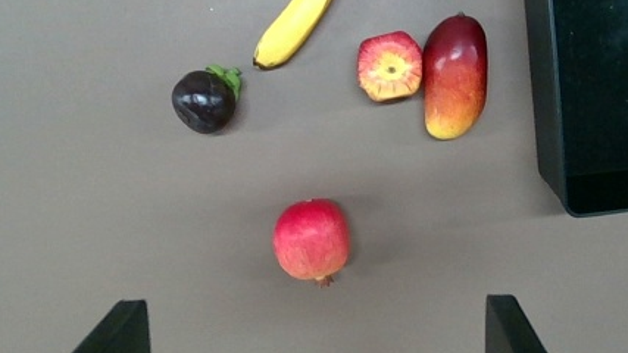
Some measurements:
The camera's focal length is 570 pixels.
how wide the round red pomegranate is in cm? 8 centimeters
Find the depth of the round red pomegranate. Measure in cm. 55 centimeters
